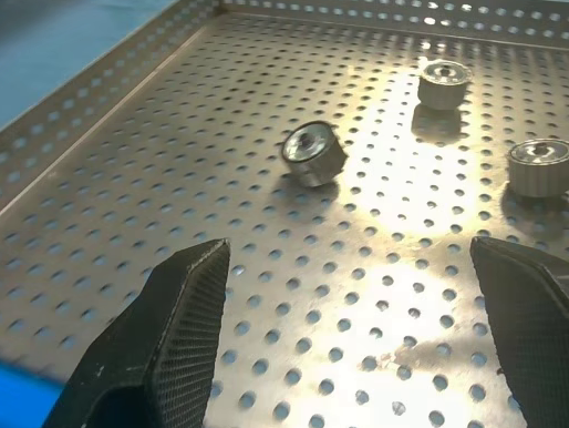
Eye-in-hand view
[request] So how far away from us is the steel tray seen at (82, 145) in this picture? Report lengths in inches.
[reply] 12.6
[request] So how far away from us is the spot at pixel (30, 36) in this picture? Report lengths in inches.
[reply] 18.4
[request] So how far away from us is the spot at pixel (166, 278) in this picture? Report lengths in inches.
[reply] 3.1
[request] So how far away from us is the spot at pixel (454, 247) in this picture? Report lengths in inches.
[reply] 9.1
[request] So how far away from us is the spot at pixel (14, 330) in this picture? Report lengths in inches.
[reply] 8.6
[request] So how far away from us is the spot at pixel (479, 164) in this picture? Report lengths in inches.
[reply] 10.8
